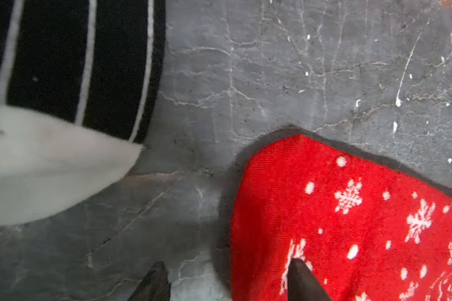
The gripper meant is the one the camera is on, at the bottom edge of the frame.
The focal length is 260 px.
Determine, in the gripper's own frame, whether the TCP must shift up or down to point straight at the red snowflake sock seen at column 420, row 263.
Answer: down
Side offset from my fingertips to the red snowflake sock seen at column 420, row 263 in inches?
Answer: 4.1 inches right
